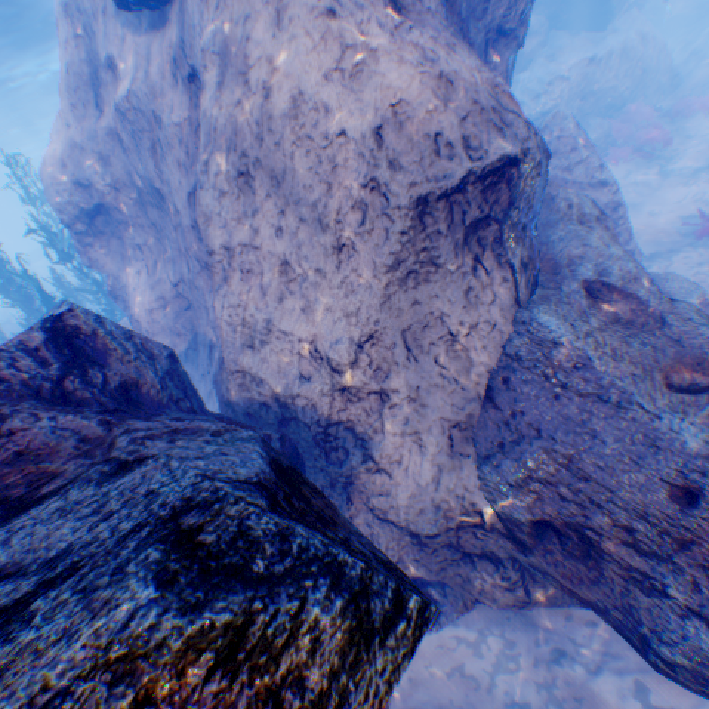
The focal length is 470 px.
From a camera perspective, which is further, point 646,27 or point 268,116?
point 646,27

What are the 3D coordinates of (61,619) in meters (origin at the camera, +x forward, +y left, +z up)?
(1.44, 0.89, -0.80)

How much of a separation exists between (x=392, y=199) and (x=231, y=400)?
3.10 metres

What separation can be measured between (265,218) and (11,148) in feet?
189

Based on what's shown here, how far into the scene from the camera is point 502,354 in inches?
192

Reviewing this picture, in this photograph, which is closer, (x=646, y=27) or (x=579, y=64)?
(x=579, y=64)

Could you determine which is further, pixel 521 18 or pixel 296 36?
pixel 521 18

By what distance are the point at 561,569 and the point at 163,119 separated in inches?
317

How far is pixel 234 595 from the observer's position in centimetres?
152

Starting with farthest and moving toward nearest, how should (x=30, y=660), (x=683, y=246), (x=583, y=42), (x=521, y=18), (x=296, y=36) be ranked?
1. (x=583, y=42)
2. (x=683, y=246)
3. (x=521, y=18)
4. (x=296, y=36)
5. (x=30, y=660)

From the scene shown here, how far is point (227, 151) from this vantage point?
5.17m

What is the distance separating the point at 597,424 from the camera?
4.24 metres

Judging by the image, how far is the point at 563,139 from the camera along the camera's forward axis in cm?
1074

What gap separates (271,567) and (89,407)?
8.98 ft

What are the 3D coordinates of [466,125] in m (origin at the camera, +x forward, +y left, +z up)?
(4.68, -1.12, 2.31)

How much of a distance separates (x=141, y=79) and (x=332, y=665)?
869 centimetres

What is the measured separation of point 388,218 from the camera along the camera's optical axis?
4.65 meters

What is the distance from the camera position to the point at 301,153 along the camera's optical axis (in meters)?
4.77

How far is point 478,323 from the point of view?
4925 mm

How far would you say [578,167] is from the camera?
10630mm

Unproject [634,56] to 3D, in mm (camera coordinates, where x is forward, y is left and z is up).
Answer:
(17652, -10457, 11212)

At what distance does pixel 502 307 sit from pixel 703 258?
391 inches

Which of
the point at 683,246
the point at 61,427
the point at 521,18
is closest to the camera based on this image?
the point at 61,427
